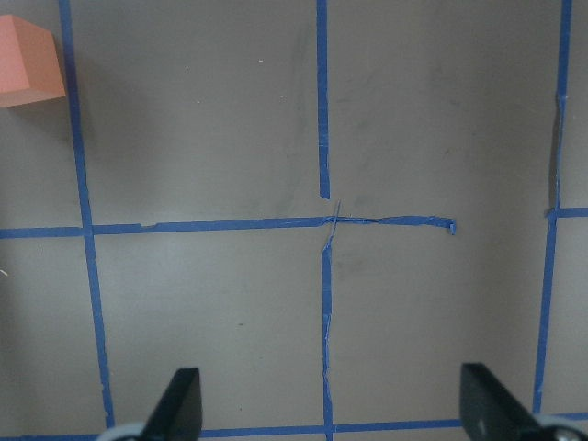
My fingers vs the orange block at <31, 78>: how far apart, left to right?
Left 9.3 in

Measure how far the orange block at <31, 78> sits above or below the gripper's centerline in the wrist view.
Up 6.2 in

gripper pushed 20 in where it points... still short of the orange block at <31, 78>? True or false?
False

